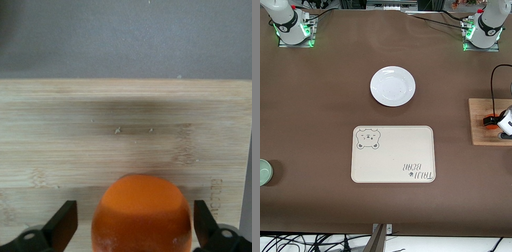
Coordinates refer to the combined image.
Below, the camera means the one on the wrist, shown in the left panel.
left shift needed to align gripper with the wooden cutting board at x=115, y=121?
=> yes
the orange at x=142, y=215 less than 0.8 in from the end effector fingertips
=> no
